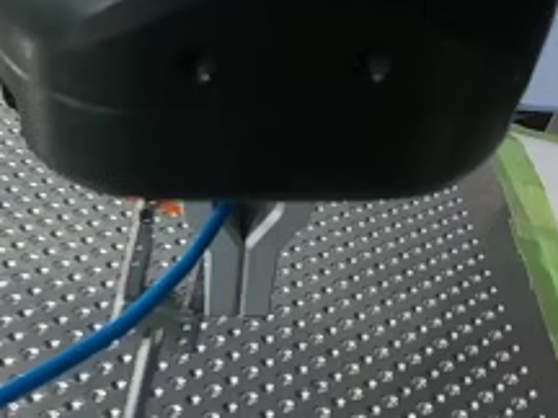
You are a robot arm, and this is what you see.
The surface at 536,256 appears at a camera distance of 624 mm.
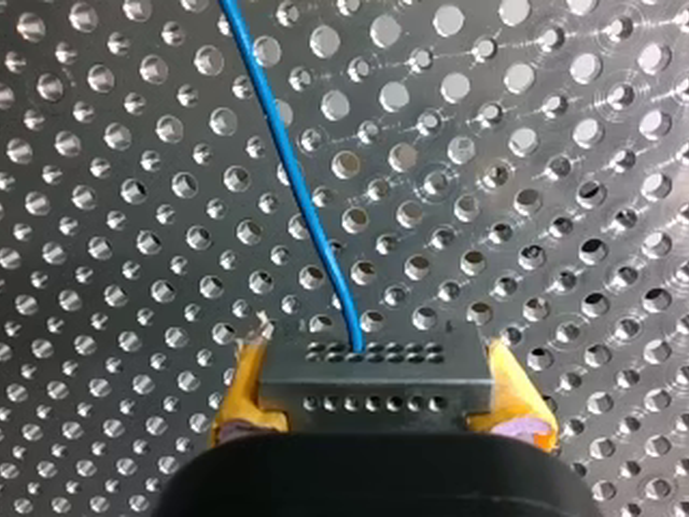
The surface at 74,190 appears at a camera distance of 246 mm.
